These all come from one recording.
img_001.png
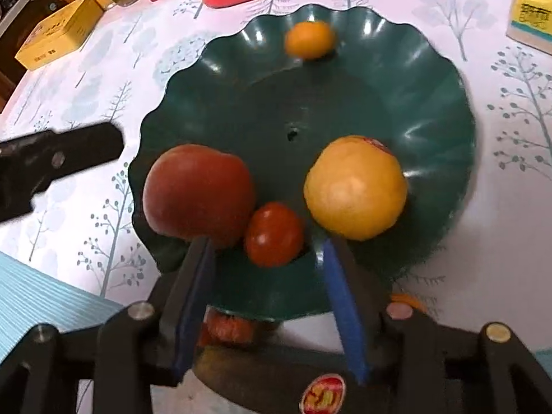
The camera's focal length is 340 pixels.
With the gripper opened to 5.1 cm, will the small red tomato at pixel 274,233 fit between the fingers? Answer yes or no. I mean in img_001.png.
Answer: yes
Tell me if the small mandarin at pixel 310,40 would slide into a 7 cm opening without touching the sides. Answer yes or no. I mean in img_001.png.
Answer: yes
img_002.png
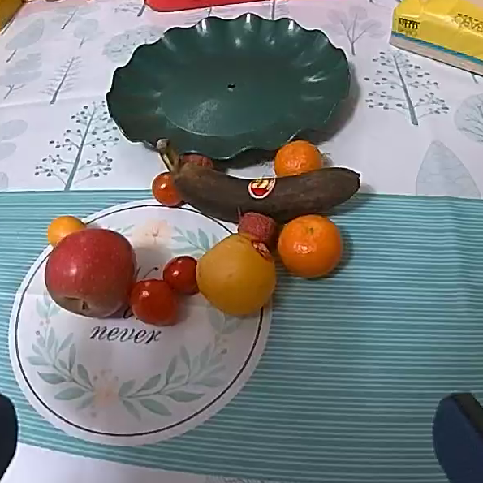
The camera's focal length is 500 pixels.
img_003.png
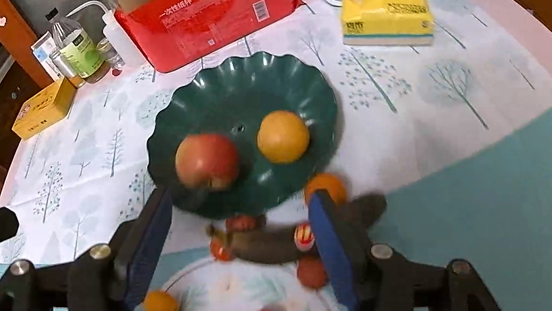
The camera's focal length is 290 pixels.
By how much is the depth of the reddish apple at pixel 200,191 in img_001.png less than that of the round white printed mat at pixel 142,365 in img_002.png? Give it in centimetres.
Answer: 16.0 cm
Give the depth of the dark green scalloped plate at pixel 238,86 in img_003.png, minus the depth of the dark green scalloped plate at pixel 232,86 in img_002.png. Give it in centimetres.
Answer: -7.6 cm
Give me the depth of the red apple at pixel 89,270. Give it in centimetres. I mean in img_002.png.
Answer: 31.6 cm
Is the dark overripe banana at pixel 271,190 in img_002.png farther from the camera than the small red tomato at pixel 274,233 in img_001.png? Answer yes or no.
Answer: yes
